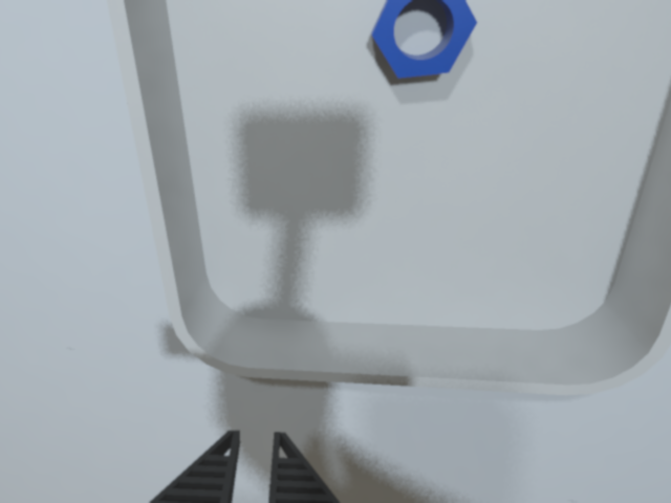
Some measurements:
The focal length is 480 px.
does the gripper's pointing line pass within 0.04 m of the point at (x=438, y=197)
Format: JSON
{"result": false}
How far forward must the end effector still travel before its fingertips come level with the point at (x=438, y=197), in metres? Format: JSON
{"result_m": 0.108}
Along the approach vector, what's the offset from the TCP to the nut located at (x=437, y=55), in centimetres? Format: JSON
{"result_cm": 9.1}
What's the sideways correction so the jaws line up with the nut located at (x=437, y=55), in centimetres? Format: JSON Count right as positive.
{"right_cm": 6.1}
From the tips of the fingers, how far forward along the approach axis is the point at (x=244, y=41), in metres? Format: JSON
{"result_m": 0.116}
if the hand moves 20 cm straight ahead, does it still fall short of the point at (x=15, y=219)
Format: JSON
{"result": false}
